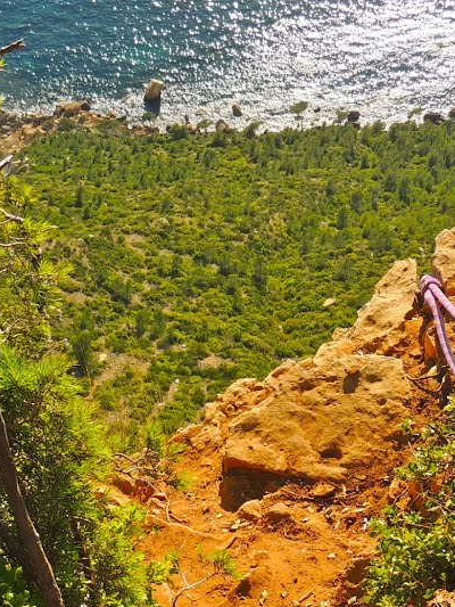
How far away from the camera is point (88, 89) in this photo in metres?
37.8

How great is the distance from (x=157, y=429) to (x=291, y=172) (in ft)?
90.1

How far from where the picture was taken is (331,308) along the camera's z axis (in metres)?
21.0

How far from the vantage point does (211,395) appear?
56.1ft

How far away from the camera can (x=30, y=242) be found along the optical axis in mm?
3528

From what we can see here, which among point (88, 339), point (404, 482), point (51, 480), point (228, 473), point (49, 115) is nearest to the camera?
point (51, 480)

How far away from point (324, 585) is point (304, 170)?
85.9 ft

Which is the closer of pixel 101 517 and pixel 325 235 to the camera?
pixel 101 517

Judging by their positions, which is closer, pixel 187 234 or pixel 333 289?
pixel 333 289

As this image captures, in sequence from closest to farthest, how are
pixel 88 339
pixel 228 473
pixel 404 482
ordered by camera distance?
pixel 404 482 < pixel 228 473 < pixel 88 339

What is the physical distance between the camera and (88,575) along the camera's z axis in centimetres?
396

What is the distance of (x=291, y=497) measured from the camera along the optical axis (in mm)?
7206

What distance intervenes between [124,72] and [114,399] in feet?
79.5

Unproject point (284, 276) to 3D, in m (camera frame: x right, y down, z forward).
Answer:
(1.40, -0.66, 23.69)

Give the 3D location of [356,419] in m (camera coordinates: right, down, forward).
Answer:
(0.99, 0.89, 7.43)

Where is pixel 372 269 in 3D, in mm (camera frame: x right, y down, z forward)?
(3433, -806, 22953)

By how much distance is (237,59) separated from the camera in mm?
38213

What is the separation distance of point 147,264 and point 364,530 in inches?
725

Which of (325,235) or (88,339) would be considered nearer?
(88,339)

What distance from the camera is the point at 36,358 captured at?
3.83 meters

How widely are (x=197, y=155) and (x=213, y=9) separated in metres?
9.29

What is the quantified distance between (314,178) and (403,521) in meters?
26.5

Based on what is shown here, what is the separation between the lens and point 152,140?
115 feet
